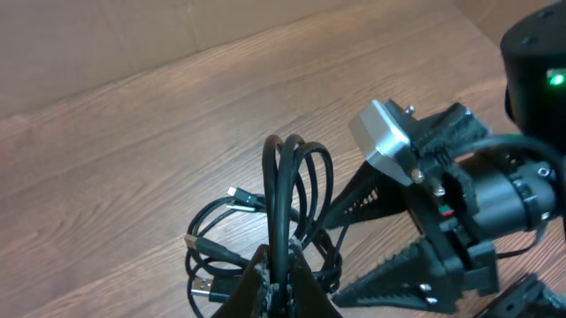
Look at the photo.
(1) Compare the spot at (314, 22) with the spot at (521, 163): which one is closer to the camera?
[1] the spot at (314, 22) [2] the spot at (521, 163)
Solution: 2
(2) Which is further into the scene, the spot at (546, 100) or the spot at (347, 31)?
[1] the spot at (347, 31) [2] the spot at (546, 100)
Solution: 1
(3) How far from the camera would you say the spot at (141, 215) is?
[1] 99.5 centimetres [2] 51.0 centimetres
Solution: 2
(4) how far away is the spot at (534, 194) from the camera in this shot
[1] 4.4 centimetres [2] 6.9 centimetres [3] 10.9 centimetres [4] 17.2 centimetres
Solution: 4
